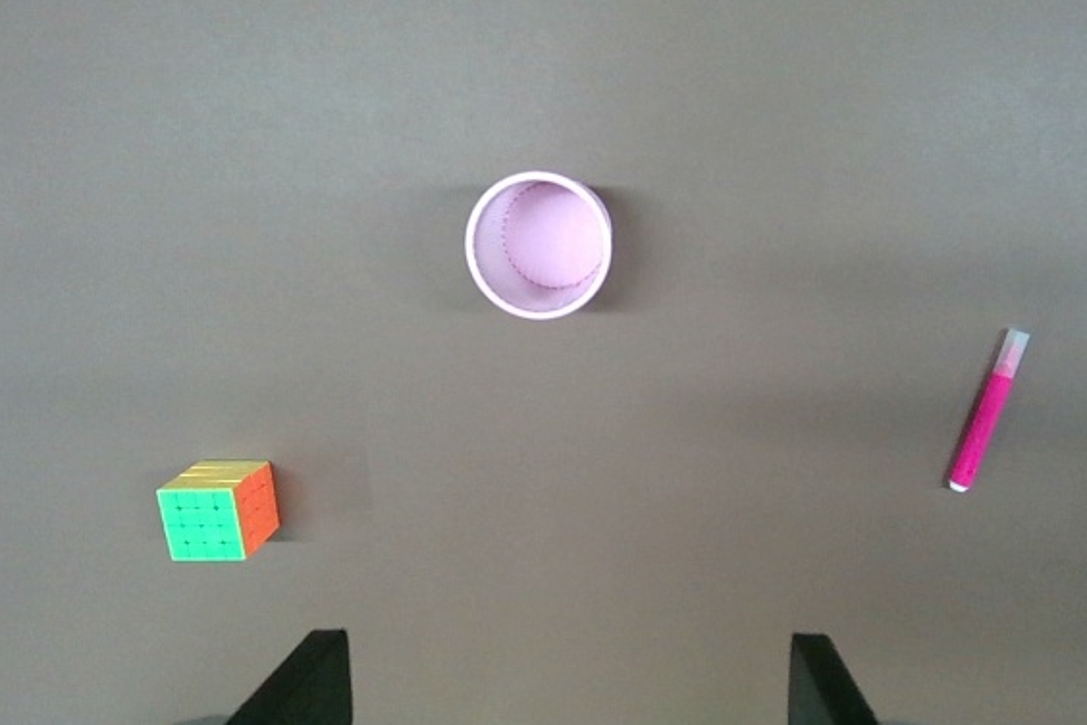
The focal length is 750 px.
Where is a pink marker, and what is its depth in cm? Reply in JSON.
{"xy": [999, 384], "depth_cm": 56.8}
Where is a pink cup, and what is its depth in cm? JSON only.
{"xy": [540, 226], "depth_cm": 54.8}
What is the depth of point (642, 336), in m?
0.575
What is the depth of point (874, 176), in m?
0.537
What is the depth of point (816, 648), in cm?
14.3
